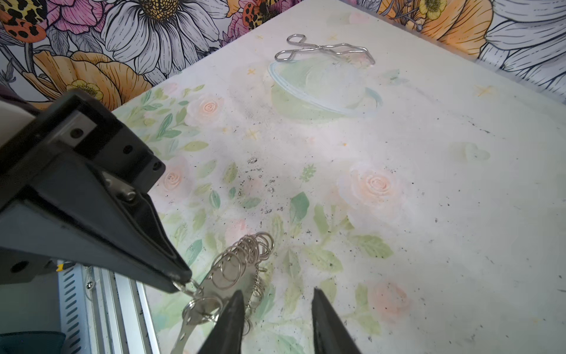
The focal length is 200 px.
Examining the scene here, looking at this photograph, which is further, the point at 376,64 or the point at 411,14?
the point at 411,14

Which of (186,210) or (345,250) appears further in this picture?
(186,210)

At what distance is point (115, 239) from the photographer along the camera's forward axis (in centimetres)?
9.8

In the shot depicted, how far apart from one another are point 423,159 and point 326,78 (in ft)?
0.823

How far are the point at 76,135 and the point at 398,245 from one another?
339 mm

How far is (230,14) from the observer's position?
1.840 feet

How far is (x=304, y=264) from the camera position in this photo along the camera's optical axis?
281 millimetres

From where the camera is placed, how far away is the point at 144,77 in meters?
0.546

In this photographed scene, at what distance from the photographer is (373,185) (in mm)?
314

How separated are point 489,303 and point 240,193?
1.162 feet

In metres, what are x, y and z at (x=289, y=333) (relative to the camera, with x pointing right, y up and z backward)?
(0.015, -0.172, -0.249)

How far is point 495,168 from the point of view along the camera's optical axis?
0.972ft

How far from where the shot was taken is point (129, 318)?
0.291 meters

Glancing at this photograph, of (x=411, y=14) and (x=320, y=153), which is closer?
(x=320, y=153)

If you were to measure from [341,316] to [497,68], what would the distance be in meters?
0.538

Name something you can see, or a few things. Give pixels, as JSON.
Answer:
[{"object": "small silver rings", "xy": [245, 254]}]

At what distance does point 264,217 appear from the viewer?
32.0 centimetres

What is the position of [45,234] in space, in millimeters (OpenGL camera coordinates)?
(-104, -19, -89)
